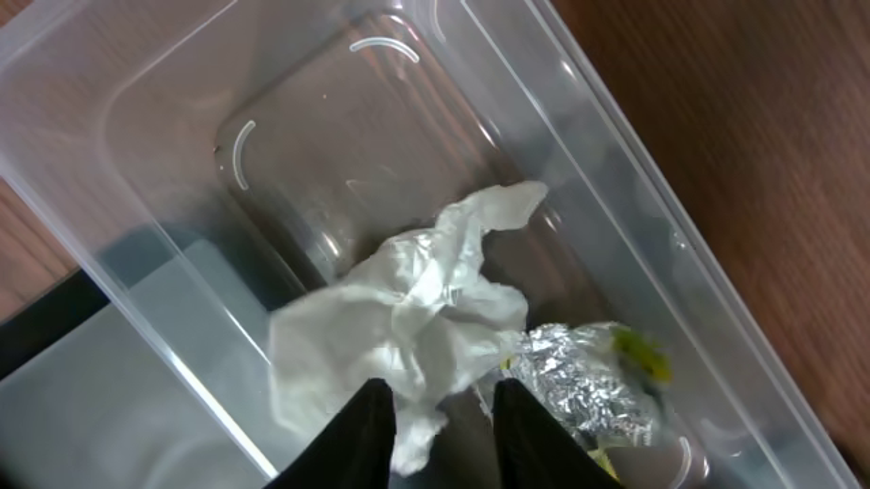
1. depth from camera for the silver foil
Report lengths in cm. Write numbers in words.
Nineteen centimetres
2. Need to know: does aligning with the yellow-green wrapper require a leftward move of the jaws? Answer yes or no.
No
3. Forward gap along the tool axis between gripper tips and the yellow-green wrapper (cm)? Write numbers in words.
Eight centimetres
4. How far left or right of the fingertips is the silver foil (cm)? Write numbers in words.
Right: seven centimetres
